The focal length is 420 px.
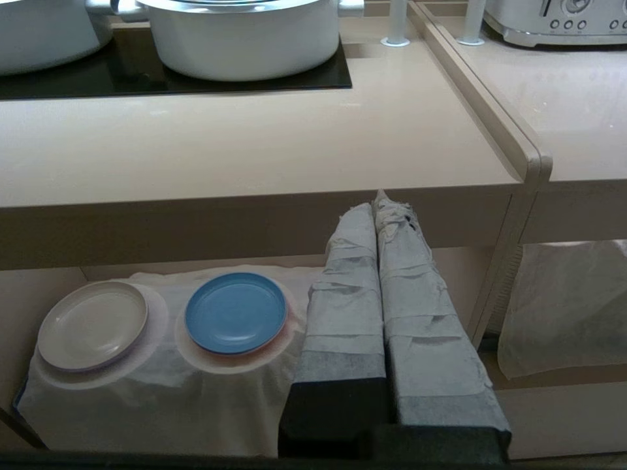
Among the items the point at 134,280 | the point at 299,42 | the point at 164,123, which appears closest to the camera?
the point at 164,123

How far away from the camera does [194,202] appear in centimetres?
46.2

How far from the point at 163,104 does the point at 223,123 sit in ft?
0.382

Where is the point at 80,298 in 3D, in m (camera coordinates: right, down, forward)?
(-0.478, 0.131, 0.889)

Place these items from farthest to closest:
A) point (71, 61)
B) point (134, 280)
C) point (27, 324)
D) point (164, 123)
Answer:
point (134, 280) → point (27, 324) → point (71, 61) → point (164, 123)

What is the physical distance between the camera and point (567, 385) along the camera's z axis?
791mm

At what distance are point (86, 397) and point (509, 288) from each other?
78.2cm

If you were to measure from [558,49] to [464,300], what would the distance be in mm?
541

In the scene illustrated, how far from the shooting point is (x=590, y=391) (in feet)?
2.635

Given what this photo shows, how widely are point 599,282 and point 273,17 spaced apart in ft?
2.352

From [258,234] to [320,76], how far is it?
0.340 metres

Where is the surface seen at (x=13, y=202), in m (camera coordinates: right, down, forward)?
(-0.318, -0.034, 0.464)

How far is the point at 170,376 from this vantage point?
0.780 m

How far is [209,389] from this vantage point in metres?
0.769

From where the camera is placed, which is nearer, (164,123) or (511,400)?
(164,123)

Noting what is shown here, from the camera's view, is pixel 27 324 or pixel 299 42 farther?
pixel 27 324

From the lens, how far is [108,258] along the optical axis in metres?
0.514

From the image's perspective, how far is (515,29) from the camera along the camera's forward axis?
30.61 inches

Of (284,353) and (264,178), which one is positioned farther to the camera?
(284,353)

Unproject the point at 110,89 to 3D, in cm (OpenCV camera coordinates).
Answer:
(-32.1, -23.1, 68.5)

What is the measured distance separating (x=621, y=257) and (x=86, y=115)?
89.4cm

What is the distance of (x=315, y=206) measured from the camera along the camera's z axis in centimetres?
46.8

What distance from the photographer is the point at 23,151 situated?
0.547 m
